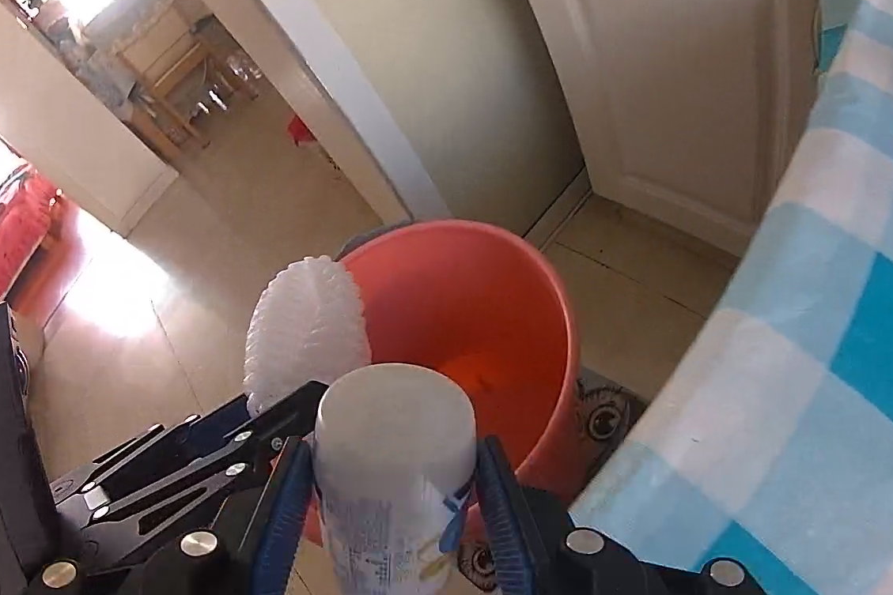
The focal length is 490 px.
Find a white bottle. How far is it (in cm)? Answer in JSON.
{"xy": [391, 477], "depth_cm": 10.1}
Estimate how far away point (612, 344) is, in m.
0.749
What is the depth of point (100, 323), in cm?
182.9
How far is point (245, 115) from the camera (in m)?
2.164
